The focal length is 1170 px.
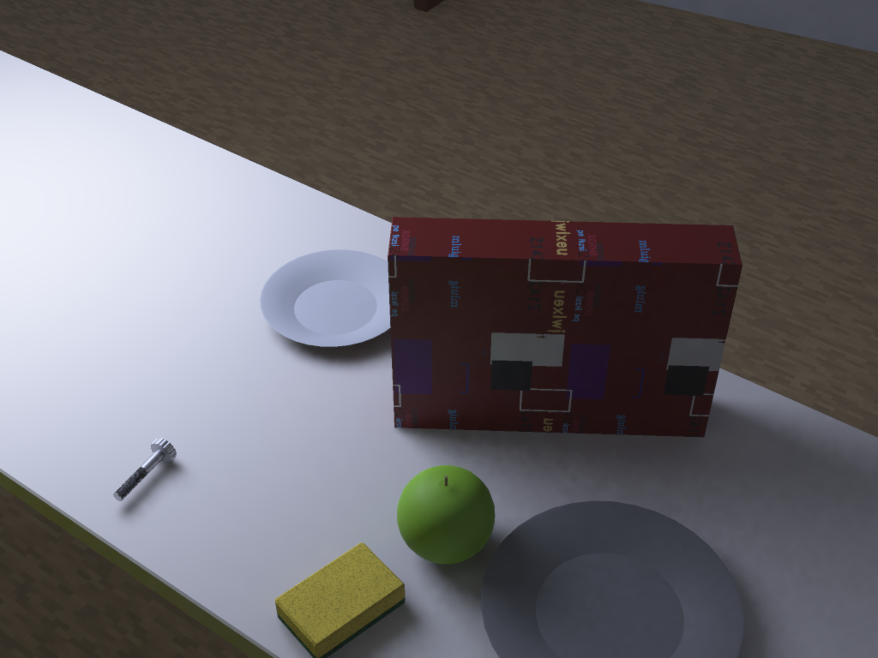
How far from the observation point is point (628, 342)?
39.97 inches

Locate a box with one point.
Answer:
(558, 324)

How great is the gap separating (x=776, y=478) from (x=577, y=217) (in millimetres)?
1640

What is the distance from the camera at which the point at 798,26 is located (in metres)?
3.253

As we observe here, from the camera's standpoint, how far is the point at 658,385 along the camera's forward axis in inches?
41.32

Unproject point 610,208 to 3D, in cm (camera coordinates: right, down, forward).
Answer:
(39.2, -27.5, 267.4)

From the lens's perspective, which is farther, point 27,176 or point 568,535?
point 27,176

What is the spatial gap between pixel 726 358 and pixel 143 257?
4.458 feet

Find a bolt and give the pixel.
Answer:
(159,455)

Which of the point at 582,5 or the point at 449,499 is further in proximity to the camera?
the point at 582,5

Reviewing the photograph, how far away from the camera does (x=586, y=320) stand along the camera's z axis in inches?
39.38

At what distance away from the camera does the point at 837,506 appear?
1032 mm

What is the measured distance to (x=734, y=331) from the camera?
7.766 feet

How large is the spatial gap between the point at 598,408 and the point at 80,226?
0.641 metres

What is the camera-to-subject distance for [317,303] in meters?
1.228

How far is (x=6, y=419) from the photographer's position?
1.112 metres

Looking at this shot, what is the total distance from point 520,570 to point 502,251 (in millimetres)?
264

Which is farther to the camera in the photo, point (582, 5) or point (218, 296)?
point (582, 5)

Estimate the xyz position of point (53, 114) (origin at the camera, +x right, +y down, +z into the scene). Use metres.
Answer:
(-0.496, -0.276, 1.509)
